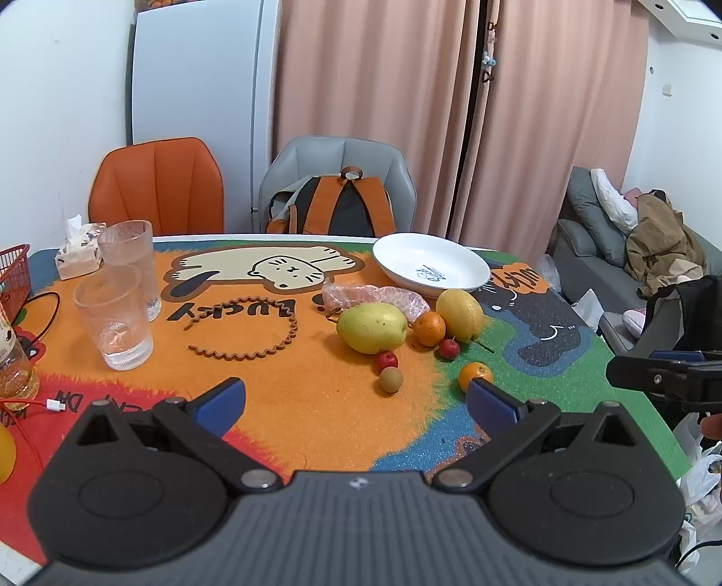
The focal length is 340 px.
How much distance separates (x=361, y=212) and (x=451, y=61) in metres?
1.130

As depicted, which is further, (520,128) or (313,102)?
(520,128)

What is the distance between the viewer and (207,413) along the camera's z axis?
100 millimetres

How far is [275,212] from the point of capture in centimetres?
91.2

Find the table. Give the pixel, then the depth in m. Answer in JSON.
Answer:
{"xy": [315, 405], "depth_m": 0.324}

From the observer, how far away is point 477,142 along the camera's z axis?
5.147ft

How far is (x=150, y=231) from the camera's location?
1.161ft

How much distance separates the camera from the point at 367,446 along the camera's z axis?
0.950 ft

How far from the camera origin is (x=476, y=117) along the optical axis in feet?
4.946

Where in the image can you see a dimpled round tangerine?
[474,376]

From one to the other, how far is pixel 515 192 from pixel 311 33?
4.705 ft

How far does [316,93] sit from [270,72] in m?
0.510

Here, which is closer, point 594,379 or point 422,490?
point 422,490

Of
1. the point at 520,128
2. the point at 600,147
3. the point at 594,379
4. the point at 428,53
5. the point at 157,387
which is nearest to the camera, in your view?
the point at 157,387

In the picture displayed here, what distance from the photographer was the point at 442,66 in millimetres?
1351

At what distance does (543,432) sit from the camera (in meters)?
0.075

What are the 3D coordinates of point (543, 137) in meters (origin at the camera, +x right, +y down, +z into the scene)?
(1.102, -0.967, 1.601)

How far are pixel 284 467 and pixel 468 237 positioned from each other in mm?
1856

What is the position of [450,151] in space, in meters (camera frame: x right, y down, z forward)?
(0.489, -0.785, 1.597)
